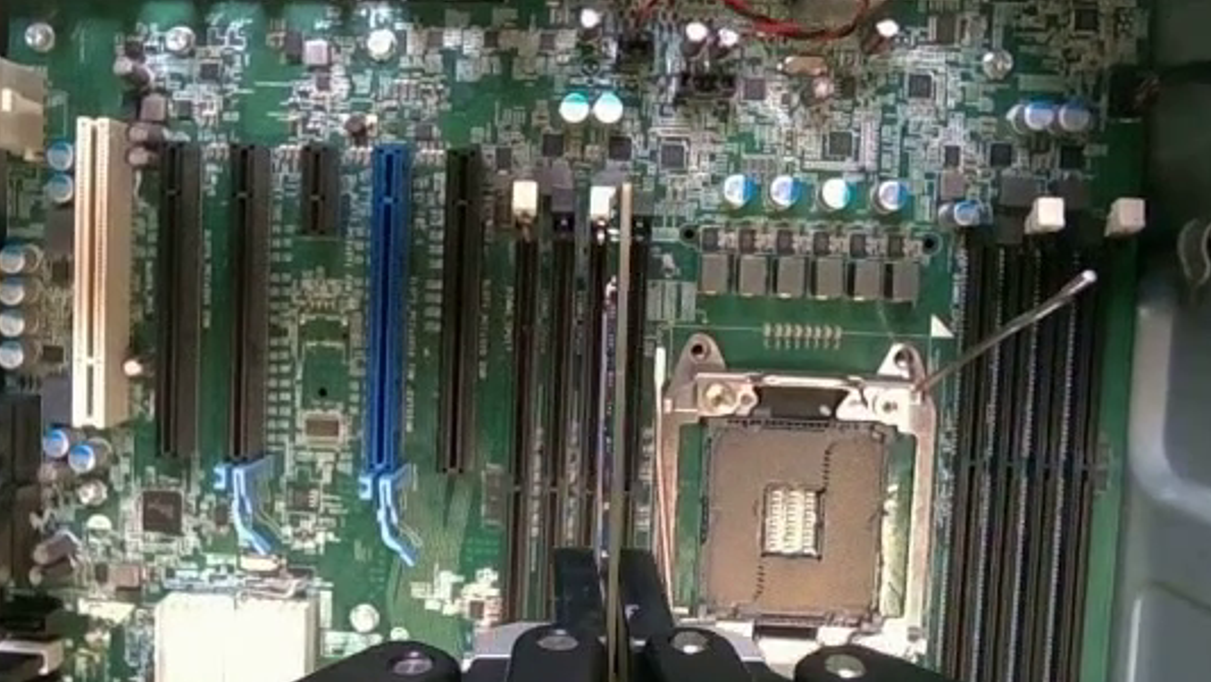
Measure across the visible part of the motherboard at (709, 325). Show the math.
Real size ≈ 31.4 cm
Edges: (3, 345), (1125, 314)
Size in the image = √((1125 − 3)² + (345 − 314)²) = 1122 px
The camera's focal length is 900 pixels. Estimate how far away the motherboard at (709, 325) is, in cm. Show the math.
Distance from the camera = focal length × real size / size in the image = 900 × 31.4 / 1122 = 25.2 cm
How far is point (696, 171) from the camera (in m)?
0.250
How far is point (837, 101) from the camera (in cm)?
24.7
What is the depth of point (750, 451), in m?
0.250
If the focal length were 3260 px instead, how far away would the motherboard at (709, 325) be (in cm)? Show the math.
Distance from the camera = focal length × real size / size in the image = 3260 × 31.4 / 1122 = 91.2 cm
